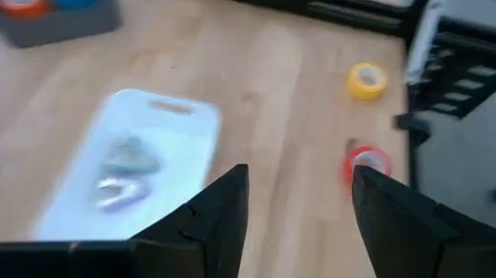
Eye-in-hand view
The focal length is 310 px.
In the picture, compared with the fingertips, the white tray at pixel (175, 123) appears higher.
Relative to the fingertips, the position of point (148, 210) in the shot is lower.
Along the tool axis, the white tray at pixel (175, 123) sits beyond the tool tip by 30 cm.
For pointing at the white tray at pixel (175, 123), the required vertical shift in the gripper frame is down.
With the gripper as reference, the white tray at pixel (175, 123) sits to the left.
